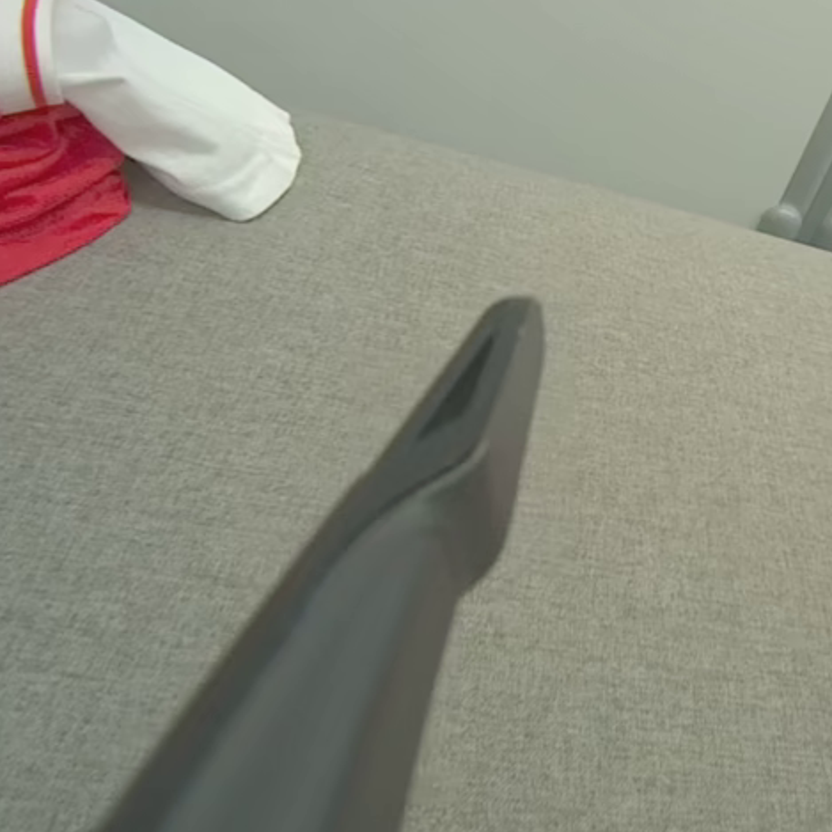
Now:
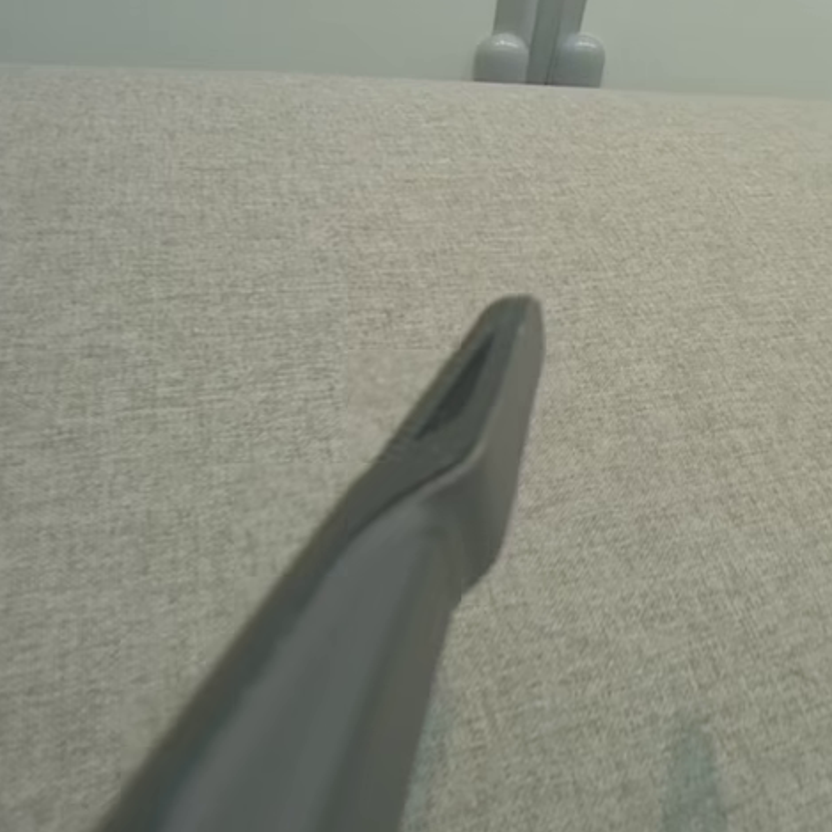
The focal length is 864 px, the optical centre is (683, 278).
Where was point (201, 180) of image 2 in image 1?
[644, 263]
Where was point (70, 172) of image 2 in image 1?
[580, 242]
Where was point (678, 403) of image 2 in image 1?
out of view
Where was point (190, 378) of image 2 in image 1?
[646, 363]
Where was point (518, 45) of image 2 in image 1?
[795, 215]
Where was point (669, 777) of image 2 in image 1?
out of view
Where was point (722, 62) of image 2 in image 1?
out of view
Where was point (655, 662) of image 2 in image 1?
out of view
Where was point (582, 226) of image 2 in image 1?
out of view
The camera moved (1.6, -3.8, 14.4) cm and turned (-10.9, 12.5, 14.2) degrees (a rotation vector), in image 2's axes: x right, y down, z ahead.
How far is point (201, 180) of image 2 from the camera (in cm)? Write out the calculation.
In image 1: (644, 263)
Lens distortion: small
Without the rotation = (644, 263) rotated by (10.9, -12.5, -14.2) degrees = (425, 129)
Disparity in x = 425 - 201 = 224 px
Pixels from centre = 425 - 683 = -258 px
Depth = (focal length * move right - pixels from centre * move ahead) / disparity = (864 * 1.6 - (-258) * 14.4) / 224 = (1382.4 - (-3715.2)) / 224 = 5097.6 / 224 = 22.8 cm
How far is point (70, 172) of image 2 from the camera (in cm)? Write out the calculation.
In image 1: (580, 242)
Lens distortion: too large to triangulate
Depth: about 21.3 cm
